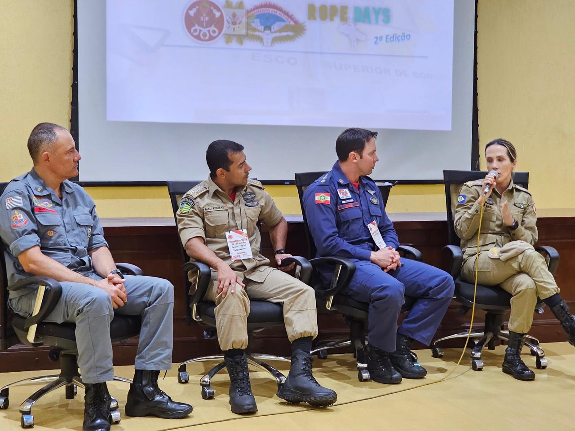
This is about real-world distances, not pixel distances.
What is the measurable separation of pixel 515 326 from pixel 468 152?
2.04 metres

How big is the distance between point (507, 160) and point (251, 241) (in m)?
1.52

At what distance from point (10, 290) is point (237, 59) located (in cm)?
252

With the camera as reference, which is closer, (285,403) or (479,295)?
(285,403)

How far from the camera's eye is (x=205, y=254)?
2.86m

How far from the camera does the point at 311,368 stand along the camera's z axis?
118 inches

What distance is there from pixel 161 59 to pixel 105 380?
2.56m

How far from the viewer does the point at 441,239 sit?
3.82 metres

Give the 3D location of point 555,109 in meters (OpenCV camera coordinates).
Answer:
(2.26, -0.90, 5.08)

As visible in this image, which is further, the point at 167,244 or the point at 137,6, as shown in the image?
the point at 137,6

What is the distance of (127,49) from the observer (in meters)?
4.18

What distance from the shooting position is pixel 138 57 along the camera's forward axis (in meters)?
4.20

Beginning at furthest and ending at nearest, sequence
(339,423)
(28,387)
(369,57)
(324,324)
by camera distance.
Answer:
(369,57), (324,324), (28,387), (339,423)

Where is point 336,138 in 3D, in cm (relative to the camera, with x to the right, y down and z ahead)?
(38, -60, 465)

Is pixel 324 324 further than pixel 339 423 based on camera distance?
Yes

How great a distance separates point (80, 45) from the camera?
4.11 m

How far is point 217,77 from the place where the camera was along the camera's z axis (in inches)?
171

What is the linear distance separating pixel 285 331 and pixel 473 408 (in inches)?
49.7

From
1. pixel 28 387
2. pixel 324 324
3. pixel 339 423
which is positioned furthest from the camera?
pixel 324 324

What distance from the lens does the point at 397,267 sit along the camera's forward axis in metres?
3.23

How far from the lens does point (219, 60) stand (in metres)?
4.34

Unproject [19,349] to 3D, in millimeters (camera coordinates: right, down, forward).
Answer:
(-1437, 720, 3223)

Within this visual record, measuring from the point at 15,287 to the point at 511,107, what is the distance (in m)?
4.10
